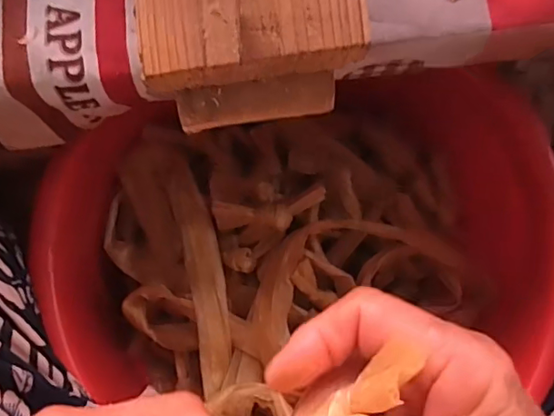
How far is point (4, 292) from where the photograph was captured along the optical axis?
27.2cm

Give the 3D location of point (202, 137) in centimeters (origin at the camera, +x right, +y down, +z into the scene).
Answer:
(-5.3, -5.0, 38.7)

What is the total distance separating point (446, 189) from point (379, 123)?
76mm

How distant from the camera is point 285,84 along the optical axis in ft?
0.725

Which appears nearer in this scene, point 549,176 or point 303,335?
point 303,335

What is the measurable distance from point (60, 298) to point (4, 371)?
0.263 ft

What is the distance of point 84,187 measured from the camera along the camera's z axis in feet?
1.130

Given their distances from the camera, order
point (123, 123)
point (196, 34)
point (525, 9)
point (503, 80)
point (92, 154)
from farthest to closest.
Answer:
point (503, 80), point (123, 123), point (92, 154), point (525, 9), point (196, 34)

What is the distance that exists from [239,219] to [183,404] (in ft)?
0.665

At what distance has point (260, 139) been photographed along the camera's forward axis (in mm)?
397

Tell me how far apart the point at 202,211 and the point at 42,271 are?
11.0 cm

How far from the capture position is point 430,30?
0.251 m

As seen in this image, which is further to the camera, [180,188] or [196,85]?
[180,188]

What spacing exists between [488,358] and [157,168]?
274 mm

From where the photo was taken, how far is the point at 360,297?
0.186 metres

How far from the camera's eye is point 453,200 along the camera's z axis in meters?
0.412

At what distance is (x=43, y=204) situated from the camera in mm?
316

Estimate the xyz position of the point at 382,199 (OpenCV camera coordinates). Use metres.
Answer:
(0.077, -0.006, 0.404)

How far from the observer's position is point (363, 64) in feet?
0.902

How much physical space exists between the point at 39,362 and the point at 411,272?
25.6 cm

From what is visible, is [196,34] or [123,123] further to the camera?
[123,123]

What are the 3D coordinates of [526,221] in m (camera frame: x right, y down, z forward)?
(0.161, 0.009, 0.363)

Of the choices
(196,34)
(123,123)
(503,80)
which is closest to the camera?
(196,34)
